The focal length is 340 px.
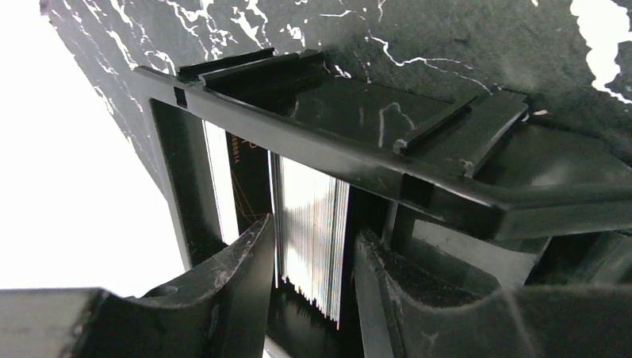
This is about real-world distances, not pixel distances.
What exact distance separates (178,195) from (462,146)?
13.8cm

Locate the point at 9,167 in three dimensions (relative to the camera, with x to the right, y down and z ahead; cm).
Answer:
(-32.3, -1.2, 35.9)

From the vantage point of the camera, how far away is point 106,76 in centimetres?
36.2

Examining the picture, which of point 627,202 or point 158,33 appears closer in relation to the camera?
point 627,202

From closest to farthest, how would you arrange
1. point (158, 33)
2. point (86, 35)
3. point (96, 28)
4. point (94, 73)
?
point (158, 33), point (96, 28), point (86, 35), point (94, 73)

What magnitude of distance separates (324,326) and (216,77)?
123 millimetres

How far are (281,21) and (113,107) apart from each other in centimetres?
29.6

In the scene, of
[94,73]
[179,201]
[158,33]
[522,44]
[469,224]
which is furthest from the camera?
[94,73]

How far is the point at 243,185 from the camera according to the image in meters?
0.176

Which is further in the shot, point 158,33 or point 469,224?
point 158,33

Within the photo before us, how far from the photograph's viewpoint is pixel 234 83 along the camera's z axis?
0.140 meters

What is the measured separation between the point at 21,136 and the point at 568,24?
48.3 centimetres

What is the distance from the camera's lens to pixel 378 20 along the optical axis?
14.4 centimetres

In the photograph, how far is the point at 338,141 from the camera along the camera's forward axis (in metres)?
0.092

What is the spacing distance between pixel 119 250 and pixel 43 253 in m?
0.069

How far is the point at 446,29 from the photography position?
0.128 meters

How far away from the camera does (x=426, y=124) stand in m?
0.100

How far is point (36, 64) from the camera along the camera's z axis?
1.331 feet

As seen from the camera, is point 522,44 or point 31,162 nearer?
point 522,44

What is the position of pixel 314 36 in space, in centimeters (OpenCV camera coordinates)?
(-0.1, -7.0, 16.8)

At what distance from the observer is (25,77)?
0.395 metres

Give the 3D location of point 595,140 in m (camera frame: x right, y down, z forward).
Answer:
(0.092, -0.013, 0.111)

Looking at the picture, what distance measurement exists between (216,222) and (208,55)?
116 mm
